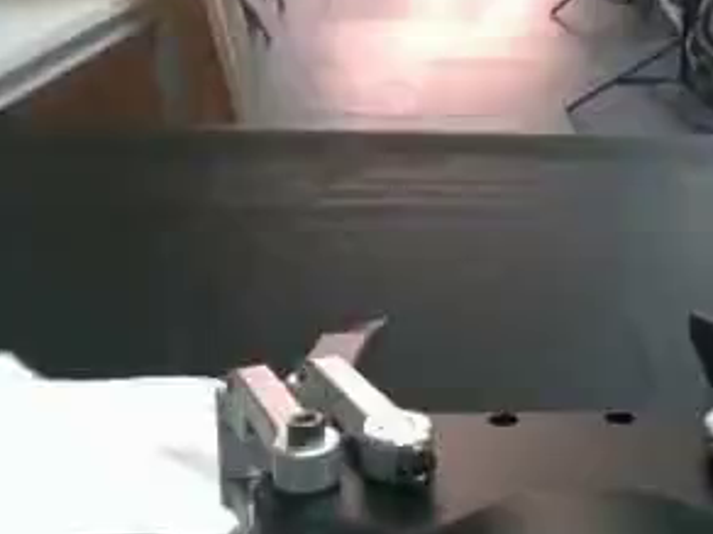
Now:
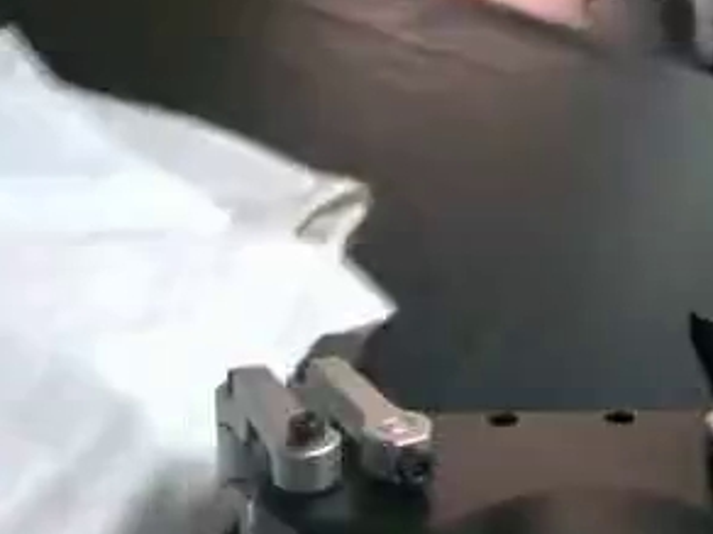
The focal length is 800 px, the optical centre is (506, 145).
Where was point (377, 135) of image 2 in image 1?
[292, 314]
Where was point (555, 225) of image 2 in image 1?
[440, 344]
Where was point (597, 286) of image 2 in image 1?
[472, 389]
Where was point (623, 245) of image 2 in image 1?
[496, 341]
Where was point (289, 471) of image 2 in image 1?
on the gripper
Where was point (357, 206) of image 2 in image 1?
hidden
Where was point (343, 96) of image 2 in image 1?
[263, 287]
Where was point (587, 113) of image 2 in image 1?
[469, 221]
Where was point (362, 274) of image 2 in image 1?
hidden
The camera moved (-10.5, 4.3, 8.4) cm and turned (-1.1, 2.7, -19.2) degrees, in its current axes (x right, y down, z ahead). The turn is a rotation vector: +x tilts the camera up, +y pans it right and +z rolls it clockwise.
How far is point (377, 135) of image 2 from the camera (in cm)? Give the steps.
In image 1: (292, 314)
Lens distortion: small
With the camera's turn undone = (292, 314) rotated by (1.1, -2.7, 19.2) degrees = (210, 214)
Shift in x = 210 - 377 = -167 px
Pixels from centre = 210 - 506 = -296 px
Depth = (focal length * move right - pixels from centre * move ahead) / shift = (800 * (-10.5) - (-296) * 8.4) / (-167) = (-8400 - (-2486.4)) / (-167) = -5913.6 / (-167) = 35.4 cm
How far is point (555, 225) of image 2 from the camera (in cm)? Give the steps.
In image 1: (440, 344)
Lens distortion: small
With the camera's turn undone = (440, 344) rotated by (1.1, -2.7, 19.2) degrees = (343, 290)
Shift in x = 343 - 555 = -212 px
Pixels from centre = 343 - 506 = -163 px
Depth = (focal length * move right - pixels from centre * move ahead) / shift = (800 * (-10.5) - (-163) * 8.4) / (-212) = (-8400 - (-1369.2)) / (-212) = -7030.8 / (-212) = 33.2 cm
